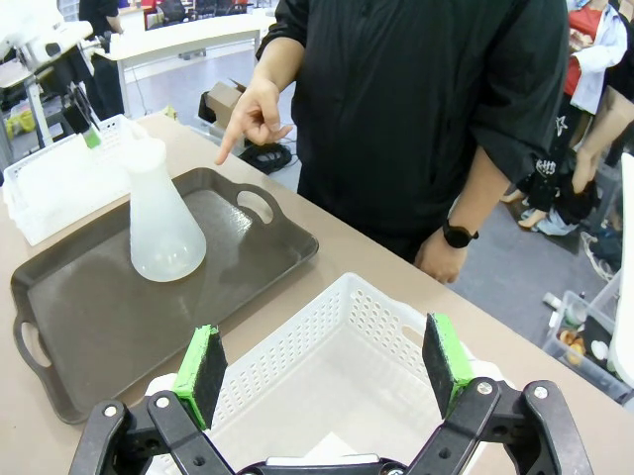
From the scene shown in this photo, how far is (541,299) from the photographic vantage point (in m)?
1.65

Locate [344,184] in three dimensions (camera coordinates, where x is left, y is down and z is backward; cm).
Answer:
(-4.6, -10.8, -62.8)

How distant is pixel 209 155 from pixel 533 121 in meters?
0.58

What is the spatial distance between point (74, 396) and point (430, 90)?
0.59 metres

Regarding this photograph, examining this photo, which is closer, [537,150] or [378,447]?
[378,447]

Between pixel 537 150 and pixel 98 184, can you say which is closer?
pixel 537 150

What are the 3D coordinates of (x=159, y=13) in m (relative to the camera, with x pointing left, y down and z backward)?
(2.274, -3.345, -4.041)

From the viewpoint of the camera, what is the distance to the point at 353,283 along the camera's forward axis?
0.38 meters

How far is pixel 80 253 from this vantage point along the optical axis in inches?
18.27

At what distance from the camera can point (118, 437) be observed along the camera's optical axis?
0.08 meters

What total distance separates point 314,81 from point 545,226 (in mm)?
2069

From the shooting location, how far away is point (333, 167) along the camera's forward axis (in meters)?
0.62

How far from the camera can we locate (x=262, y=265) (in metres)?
0.48

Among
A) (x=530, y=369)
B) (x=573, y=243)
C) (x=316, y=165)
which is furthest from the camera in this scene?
(x=573, y=243)

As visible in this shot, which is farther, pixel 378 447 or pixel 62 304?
pixel 62 304

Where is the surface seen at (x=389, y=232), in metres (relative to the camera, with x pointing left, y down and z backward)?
(-0.133, -0.025, -0.659)

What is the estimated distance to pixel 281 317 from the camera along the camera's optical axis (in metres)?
0.43

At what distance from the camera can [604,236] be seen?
1.90 m

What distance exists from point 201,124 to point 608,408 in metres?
2.84

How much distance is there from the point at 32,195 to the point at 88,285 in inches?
8.60

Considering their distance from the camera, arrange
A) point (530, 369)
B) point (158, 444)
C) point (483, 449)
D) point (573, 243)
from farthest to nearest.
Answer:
point (573, 243) > point (530, 369) > point (483, 449) > point (158, 444)

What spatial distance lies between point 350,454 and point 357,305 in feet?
0.53

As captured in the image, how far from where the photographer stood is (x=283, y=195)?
60.5 centimetres
